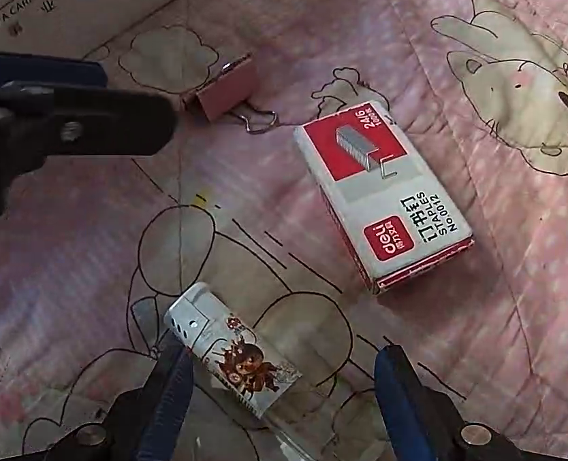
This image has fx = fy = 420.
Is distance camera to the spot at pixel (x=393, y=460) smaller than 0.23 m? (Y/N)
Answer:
Y
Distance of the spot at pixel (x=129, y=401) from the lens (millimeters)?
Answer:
roughly 88 mm
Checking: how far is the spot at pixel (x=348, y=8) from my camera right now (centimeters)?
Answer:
roughly 21.0 cm
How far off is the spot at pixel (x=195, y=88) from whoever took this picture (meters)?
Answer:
roughly 0.188 m
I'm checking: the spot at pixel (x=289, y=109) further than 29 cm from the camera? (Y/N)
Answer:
N
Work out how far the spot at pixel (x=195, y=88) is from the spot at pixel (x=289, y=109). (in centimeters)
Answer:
roughly 4.8 cm
